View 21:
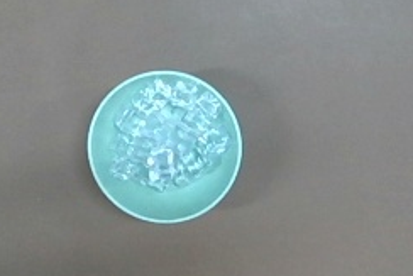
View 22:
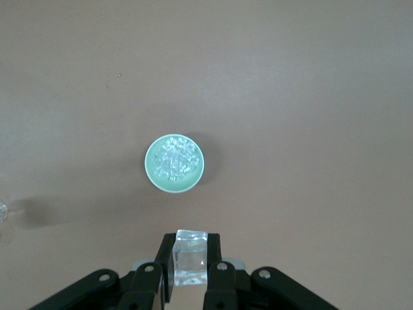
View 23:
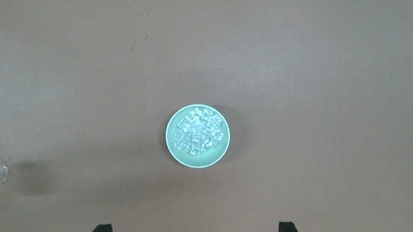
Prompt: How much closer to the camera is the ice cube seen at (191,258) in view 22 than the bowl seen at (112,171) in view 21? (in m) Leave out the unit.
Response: 0.436

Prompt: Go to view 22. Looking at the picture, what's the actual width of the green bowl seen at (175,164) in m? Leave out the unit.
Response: 0.136

